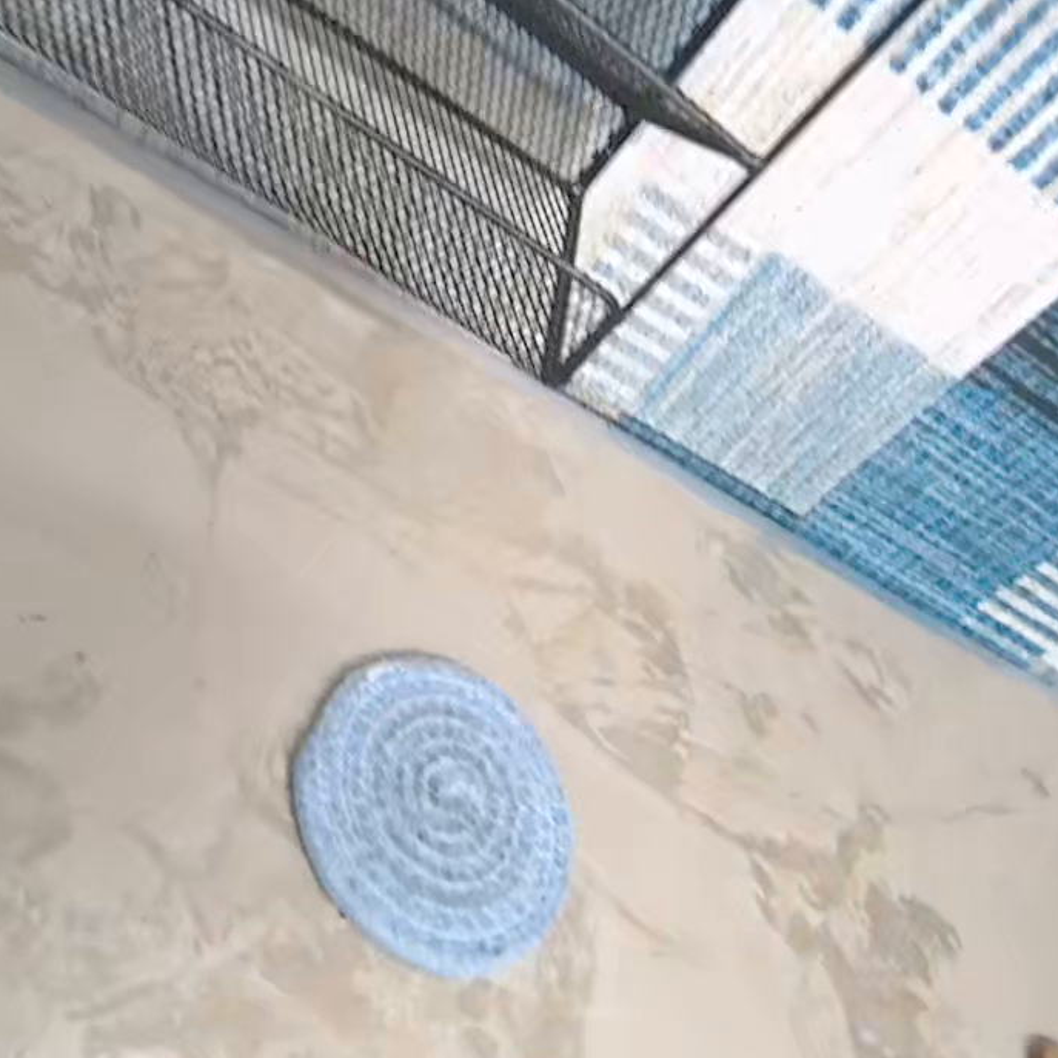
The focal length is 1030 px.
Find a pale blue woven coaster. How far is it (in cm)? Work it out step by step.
Position in the image: (428, 796)
Opposite edges: (305, 736), (565, 892)
Apparent span = sqrt((565 - 305)**2 + (892 - 736)**2) = 303 px
Actual span ~ 10.5 cm
Distance = focal length * actual span / apparent span = 1030 * 10.5 / 303 = 35.7 cm
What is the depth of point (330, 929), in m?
0.315
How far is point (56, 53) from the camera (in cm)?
44.1
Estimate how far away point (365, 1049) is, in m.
0.301
